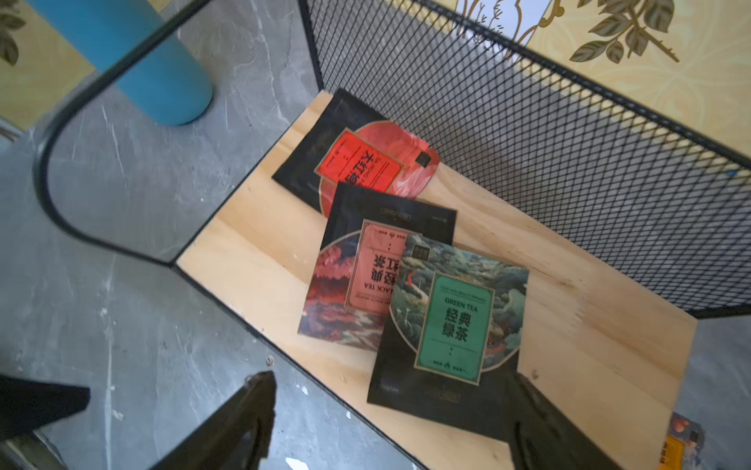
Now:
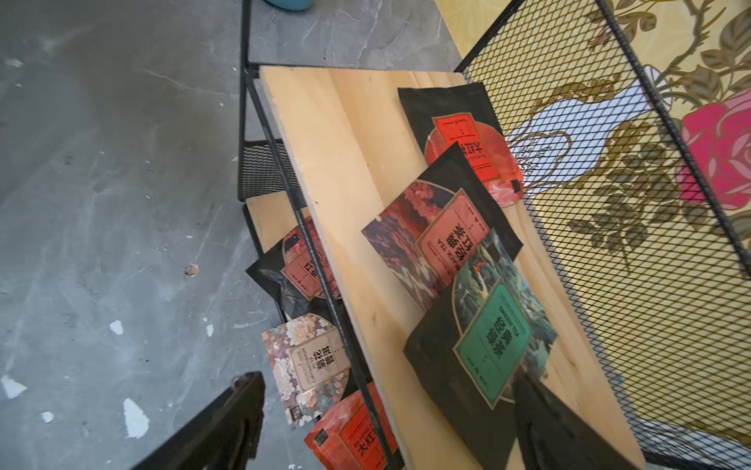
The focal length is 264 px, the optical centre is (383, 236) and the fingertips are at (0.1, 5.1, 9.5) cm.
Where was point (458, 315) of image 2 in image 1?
[407, 337]
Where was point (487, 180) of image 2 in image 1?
[389, 184]
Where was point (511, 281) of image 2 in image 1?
[451, 263]
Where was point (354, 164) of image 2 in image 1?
[273, 275]
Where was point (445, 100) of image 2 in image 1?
[316, 143]
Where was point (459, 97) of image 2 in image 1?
[327, 126]
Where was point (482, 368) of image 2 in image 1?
[452, 360]
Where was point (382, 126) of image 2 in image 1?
[278, 221]
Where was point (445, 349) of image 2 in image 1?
[408, 371]
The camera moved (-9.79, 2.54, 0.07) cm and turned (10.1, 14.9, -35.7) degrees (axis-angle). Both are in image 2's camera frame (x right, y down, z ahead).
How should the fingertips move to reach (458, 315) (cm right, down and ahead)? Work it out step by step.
Match in image 1: (407, 337)
Lens distortion: small
Corrected for the turn = (407, 337) rotated by (-10.1, -14.9, 35.7) degrees = (253, 370)
Shift in x = 253 − 458 = -205 px
Pixels from centre = 253 − 383 = -130 px
Depth = (focal length × move right − pixels from centre × move ahead) / shift = (264 × (-9.79) − (-130) × 0.07) / (-205) = (-2584.56 − (-9.1)) / (-205) = -2575.46 / (-205) = 12.6 cm
Right of the camera ≈ 3.5 cm
Down from the camera ≈ 3.5 cm
Offset = (right, down, depth) − fingertips = (3.5, 3.5, 12.6) − (0.1, 5.1, 9.5) = (3.4, -1.6, 3.1) cm
If I closed now, would that point be between the fingertips? no
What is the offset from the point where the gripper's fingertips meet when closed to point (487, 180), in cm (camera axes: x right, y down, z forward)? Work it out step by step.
Match in image 1: (389, 184)
Lens distortion: small
Corrected for the turn = (389, 184) rotated by (-10.1, -14.9, 35.7) degrees = (339, 220)
Shift in x = 339 − 487 = -148 px
Pixels from centre = 339 − 383 = -44 px
Depth = (focal length × move right − pixels from centre × move ahead) / shift = (264 × (-9.79) − (-44) × 0.07) / (-148) = (-2584.56 − (-3.08)) / (-148) = -2581.48 / (-148) = 17.4 cm
Right of the camera ≈ 6.8 cm
Down from the camera ≈ -3.5 cm
Offset = (right, down, depth) − fingertips = (6.8, -3.5, 17.4) − (0.1, 5.1, 9.5) = (6.7, -8.6, 7.9) cm
If I closed now, would that point be between the fingertips? no
